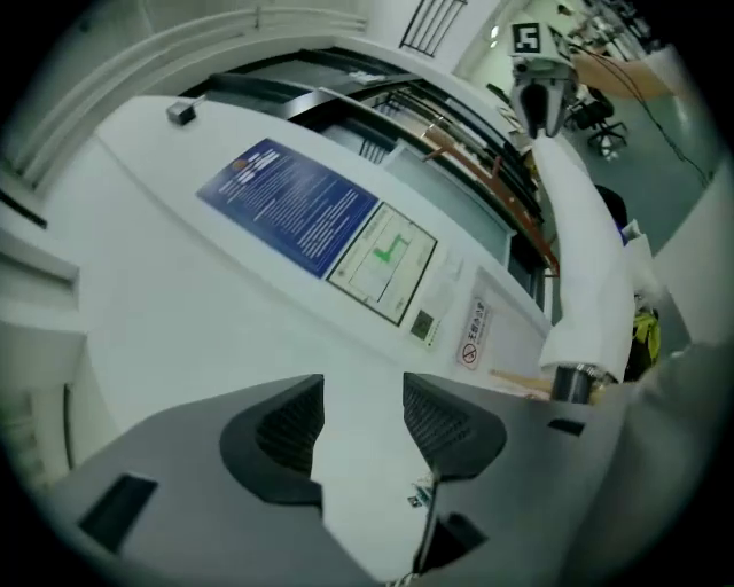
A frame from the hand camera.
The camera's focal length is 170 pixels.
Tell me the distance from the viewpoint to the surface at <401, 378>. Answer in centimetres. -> 40.0 cm
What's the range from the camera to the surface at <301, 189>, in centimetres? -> 41.8 cm
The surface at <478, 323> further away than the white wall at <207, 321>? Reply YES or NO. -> YES
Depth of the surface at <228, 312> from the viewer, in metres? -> 0.324 m
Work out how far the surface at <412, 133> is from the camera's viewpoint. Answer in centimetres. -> 105.5 cm
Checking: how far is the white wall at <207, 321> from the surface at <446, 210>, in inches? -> 56.0 in
